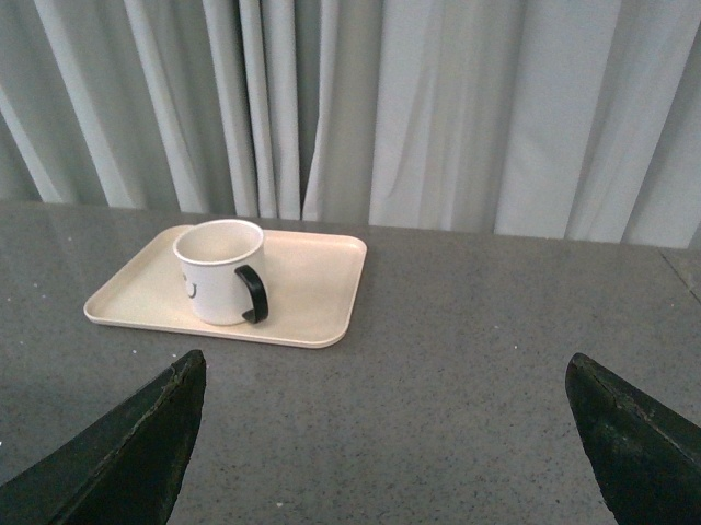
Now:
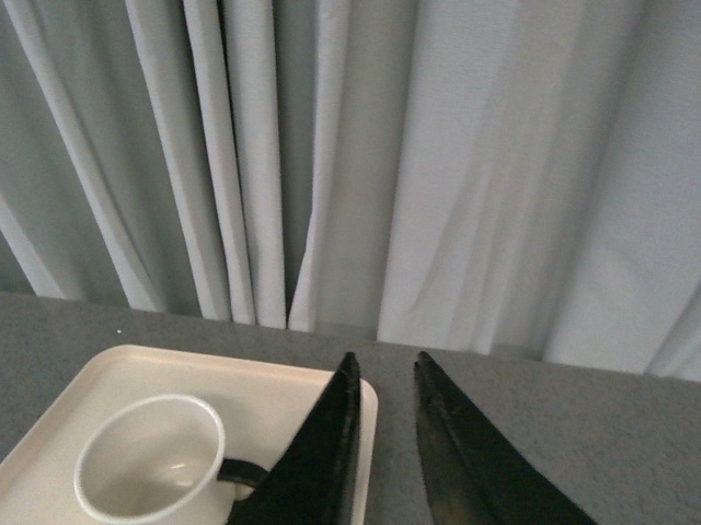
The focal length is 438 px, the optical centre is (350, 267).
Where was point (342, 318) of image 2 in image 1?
[342, 208]
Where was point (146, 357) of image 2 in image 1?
hidden
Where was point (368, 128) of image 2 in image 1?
[355, 52]
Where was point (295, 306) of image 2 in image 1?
[307, 199]
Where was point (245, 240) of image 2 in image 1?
[271, 145]
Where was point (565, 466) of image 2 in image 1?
[497, 281]
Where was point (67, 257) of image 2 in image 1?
[136, 171]
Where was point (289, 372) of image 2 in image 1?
[304, 239]
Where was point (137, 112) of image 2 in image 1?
[197, 51]
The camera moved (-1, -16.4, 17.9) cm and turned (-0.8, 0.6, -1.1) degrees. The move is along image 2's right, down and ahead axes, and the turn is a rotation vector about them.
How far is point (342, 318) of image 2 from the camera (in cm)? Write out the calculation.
Match in image 1: (342, 208)
Lens distortion: small
With the camera's turn undone = (342, 208) rotated by (0.8, -0.6, 1.1) degrees = (339, 202)
Shift in y = 202 - 318 = -116 px
Pixels from centre = 202 - 267 = -65 px
Depth = (focal length × move down - pixels from centre × move ahead) / shift = (438 × (-16.4) - (-65) × 17.9) / (-116) = (-7183.2 - (-1163.5)) / (-116) = -6019.7 / (-116) = 51.9 cm
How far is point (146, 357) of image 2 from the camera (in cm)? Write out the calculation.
Match in image 1: hidden, so can't triangulate
Depth by eye ≈ 48.8 cm
